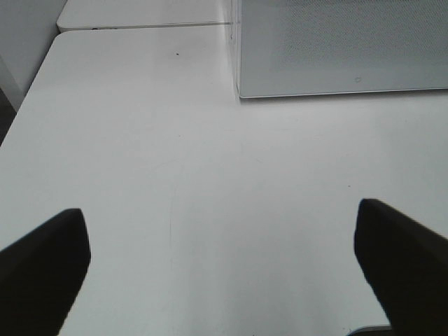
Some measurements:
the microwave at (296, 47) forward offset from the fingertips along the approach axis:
15 inches
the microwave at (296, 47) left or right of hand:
right
